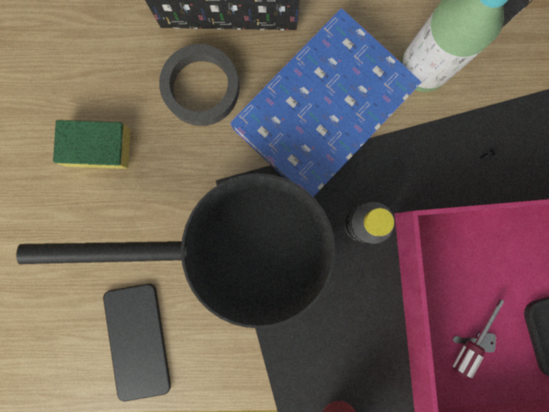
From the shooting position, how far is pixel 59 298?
0.561 meters

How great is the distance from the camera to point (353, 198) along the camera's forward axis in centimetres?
56.6

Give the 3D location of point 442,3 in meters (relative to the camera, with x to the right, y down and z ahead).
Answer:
(0.173, -0.208, 0.438)

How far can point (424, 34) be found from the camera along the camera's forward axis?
0.479 metres

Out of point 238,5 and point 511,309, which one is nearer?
point 238,5

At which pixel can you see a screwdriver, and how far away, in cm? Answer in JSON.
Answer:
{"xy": [473, 349], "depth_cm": 52.7}

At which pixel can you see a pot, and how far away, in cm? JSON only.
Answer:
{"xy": [233, 250], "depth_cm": 55.9}

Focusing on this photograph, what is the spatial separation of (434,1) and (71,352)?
0.677 meters

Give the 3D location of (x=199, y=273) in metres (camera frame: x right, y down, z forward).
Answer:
(-0.092, 0.083, 0.521)

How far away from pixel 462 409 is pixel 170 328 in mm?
388

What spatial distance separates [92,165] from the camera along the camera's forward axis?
55.2cm

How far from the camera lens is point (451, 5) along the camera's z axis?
0.426m

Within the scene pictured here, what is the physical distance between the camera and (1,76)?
578 mm

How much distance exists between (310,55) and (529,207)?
1.144 feet

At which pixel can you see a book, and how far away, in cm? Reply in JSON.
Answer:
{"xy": [325, 103], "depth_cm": 53.7}

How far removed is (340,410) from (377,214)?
24.3 cm

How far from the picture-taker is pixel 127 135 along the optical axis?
1.839 feet

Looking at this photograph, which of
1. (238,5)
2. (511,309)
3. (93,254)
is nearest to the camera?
(93,254)

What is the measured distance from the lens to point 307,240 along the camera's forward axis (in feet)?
1.835

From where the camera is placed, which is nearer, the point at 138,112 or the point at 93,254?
the point at 93,254

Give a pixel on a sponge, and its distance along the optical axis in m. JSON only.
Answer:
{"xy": [91, 144], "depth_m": 0.538}
